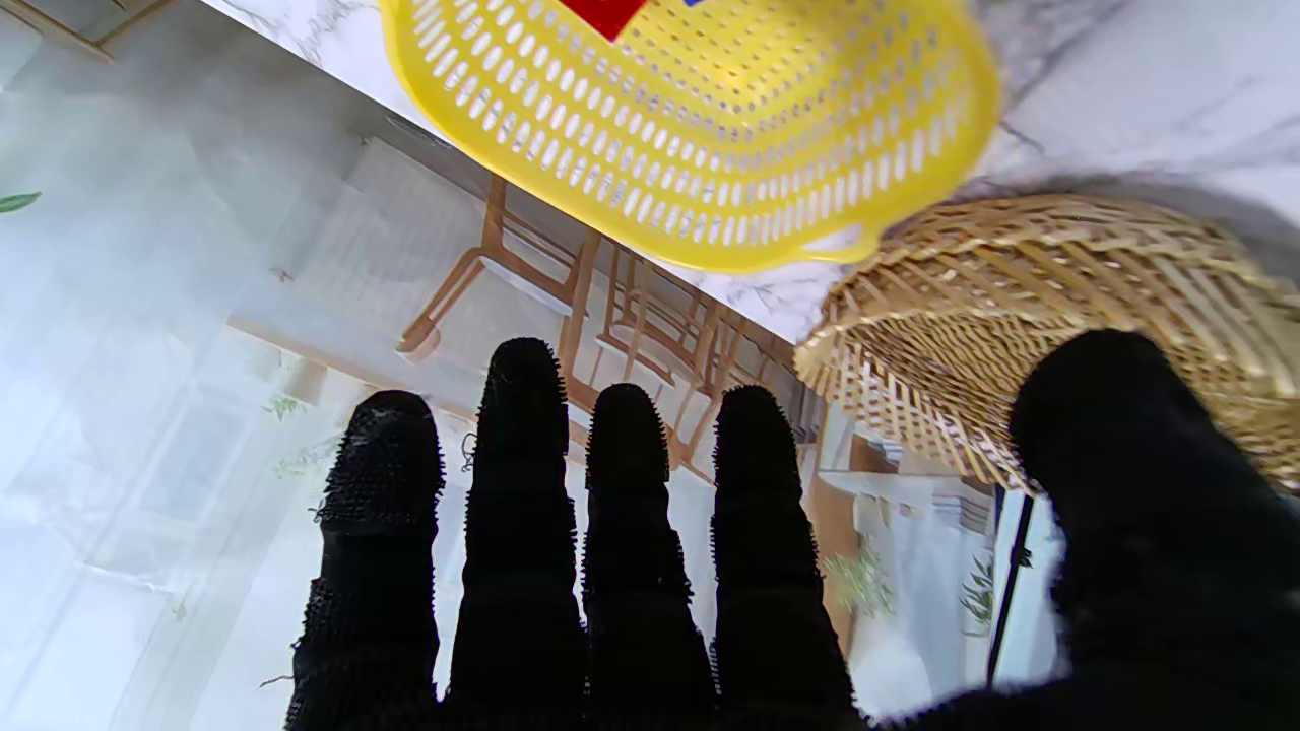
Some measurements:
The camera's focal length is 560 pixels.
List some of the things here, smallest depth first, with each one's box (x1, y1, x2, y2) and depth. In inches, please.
yellow plastic basket: [380, 0, 998, 273]; 9.6 in
wicker basket: [795, 195, 1300, 489]; 14.3 in
wooden chair: [396, 175, 600, 361]; 23.0 in
wooden chair: [561, 245, 743, 479]; 30.2 in
wooden chair: [687, 308, 824, 479]; 34.6 in
green potted plant: [823, 545, 893, 618]; 40.7 in
green potted plant: [960, 555, 993, 637]; 47.7 in

